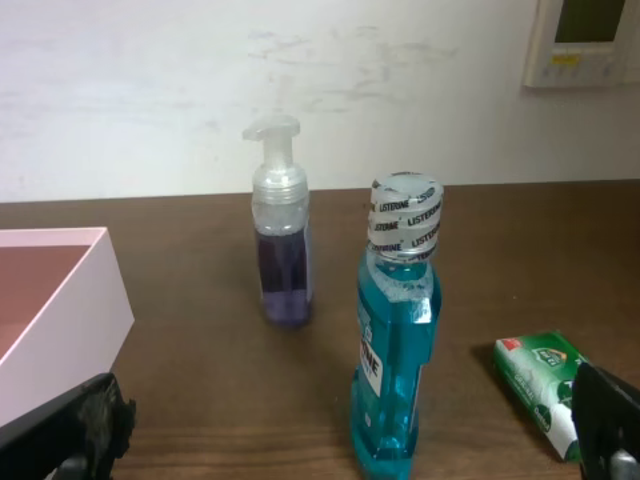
the green packet lateral offset: Right 0.140 m
the blue mouthwash bottle near (396, 278) horizontal offset from tool tip: Right 0.029 m
